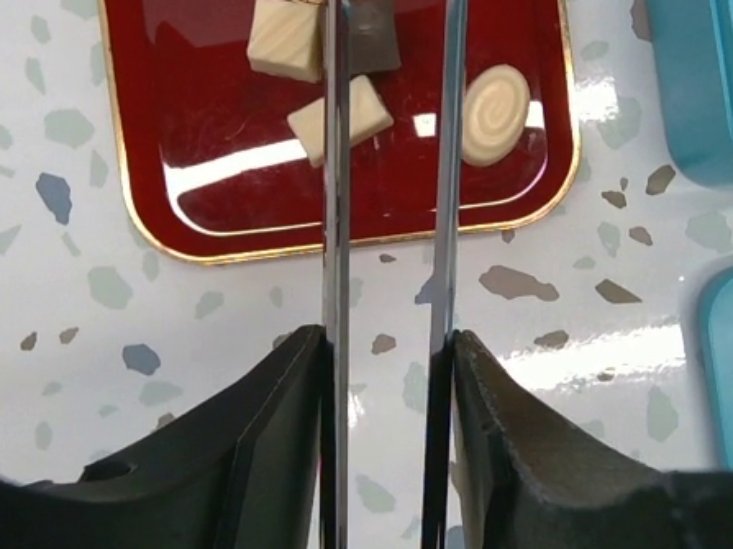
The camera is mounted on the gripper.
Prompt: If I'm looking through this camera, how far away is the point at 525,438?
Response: 83 millimetres

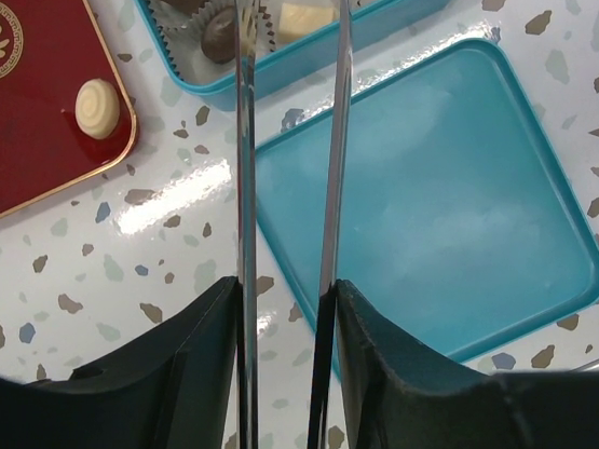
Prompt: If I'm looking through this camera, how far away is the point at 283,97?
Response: 278 millimetres

